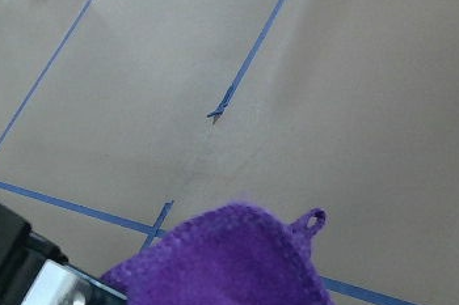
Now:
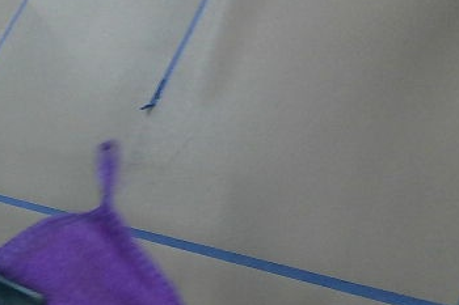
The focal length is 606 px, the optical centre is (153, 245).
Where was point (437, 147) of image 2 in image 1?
out of view
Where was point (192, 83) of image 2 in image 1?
[263, 91]
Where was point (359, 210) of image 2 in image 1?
[450, 233]
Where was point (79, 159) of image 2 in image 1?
[139, 165]
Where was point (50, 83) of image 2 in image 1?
[111, 87]
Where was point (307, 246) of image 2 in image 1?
[389, 270]
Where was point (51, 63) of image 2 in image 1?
[113, 67]
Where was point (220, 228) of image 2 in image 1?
hidden
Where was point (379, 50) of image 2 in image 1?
out of view
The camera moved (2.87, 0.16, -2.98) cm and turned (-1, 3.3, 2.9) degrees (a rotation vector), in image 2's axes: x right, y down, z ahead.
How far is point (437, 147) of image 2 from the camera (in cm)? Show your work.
In image 1: out of view, so can't triangulate
Depth: about 51.5 cm
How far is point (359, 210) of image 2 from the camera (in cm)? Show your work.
In image 1: (450, 233)
Lens distortion: small
With the camera's turn undone = (450, 233) rotated by (1, -3.3, -2.9) degrees = (407, 209)
Shift in x = 407 - 359 = 48 px
Pixels from centre = 407 - 153 = 254 px
Depth = (focal length * move right - pixels from centre * move ahead) / shift = (606 * 2.87 - 254 * (-2.98)) / 48 = (1739.22 - (-756.92)) / 48 = 2496.14 / 48 = 52.0 cm
